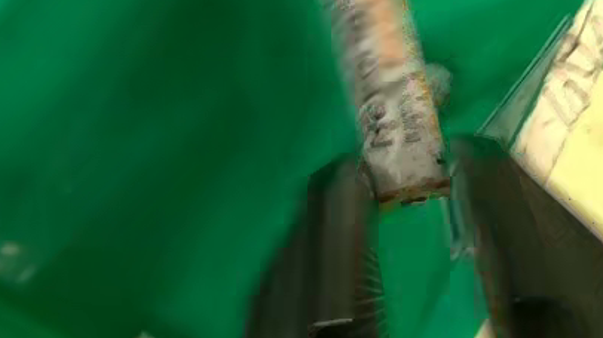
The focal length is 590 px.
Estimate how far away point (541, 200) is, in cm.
7.7
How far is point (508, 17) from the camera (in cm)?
16.7
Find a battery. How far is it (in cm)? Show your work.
Pixel: (382, 79)
Edge pixels: (345, 83), (424, 63)
Span in pixels = sqrt((424 - 345)^2 + (83 - 63)^2) = 81 px
Physical span ≈ 1.5 cm
Distance = focal length * physical span / span in pixels = 590 * 1.5 / 81 = 10.9 cm
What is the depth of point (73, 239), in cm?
16.8
